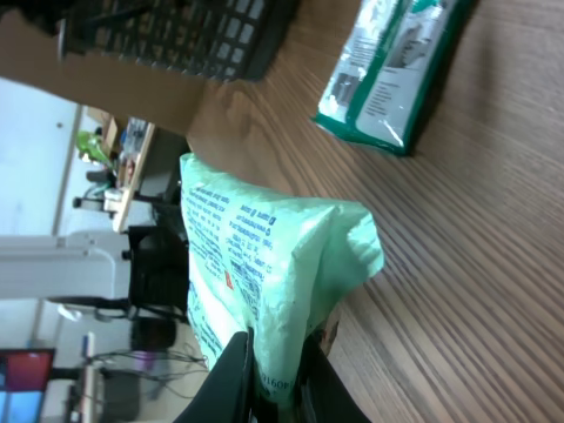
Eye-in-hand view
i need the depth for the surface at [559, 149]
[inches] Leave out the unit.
8.8

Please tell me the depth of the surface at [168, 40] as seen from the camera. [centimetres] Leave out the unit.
51.4

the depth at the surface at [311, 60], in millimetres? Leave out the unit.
480

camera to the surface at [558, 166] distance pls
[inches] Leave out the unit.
8.8

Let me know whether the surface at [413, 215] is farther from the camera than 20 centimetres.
yes

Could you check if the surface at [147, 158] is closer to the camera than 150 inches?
yes

